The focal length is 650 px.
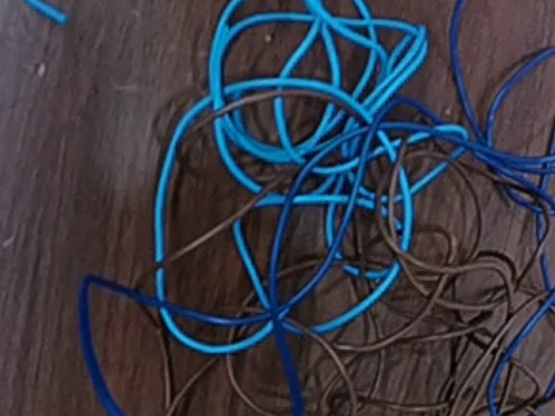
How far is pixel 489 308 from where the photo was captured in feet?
0.698

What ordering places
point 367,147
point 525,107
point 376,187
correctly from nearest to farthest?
point 367,147 < point 376,187 < point 525,107

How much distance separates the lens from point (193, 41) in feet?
0.585

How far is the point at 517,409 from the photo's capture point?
221 mm

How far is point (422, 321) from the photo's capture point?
206mm

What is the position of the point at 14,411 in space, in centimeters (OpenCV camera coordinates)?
(-7.6, 6.0, 17.2)

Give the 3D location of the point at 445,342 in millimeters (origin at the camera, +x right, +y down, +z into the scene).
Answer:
(56, 45, 209)

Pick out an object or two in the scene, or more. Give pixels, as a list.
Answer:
- cables (369, 214)

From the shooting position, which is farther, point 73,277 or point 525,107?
point 525,107

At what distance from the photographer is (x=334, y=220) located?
19.3 cm

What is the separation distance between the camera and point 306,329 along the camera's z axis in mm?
189

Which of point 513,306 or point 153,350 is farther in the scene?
point 513,306

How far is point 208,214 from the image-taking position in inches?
7.22

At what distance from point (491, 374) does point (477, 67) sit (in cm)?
10.4

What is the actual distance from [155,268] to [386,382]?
0.276ft

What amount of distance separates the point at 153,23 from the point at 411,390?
0.141m

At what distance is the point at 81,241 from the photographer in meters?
0.174

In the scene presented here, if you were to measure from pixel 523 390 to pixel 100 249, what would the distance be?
0.158 metres
